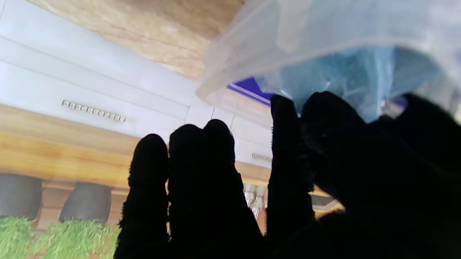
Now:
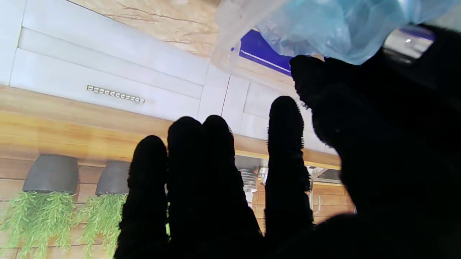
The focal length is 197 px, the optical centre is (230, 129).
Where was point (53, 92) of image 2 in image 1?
[22, 106]
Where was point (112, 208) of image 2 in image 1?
[77, 236]
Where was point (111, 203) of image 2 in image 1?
[76, 231]
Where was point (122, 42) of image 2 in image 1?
[107, 58]
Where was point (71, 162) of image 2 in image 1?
[34, 183]
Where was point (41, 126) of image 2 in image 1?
[4, 142]
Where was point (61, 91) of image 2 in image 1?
[32, 105]
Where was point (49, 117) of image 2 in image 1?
[15, 132]
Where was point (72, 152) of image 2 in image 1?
[37, 172]
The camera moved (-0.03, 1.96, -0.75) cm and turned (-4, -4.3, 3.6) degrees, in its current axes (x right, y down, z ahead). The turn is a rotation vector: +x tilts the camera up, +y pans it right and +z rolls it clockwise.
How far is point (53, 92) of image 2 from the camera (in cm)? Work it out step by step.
In image 1: (22, 106)
Lens distortion: small
With the camera's turn undone = (22, 106) rotated by (4, 4.3, -3.6) degrees = (48, 106)
Shift in y = 106 − 92 = 14 px
Pixels from centre = 106 − 129 = -23 px
Depth = (focal length × move down − pixels from centre × move ahead) / shift = (197 × 1.96 − (-23) × (-0.75)) / 14 = (386.12 − 17.25) / 14 = 368.87 / 14 = 26.3 cm
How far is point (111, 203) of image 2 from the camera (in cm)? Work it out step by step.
In image 1: (76, 231)
Lens distortion: small
With the camera's turn undone = (76, 231) rotated by (4, 4.3, -3.6) degrees = (109, 218)
Shift in y = 218 − 203 = 15 px
Pixels from centre = 218 − 129 = 89 px
Depth = (focal length × move down − pixels from centre × move ahead) / shift = (197 × 1.96 − 89 × (-0.75)) / 15 = (386.12 − (-66.75)) / 15 = 452.87 / 15 = 30.2 cm
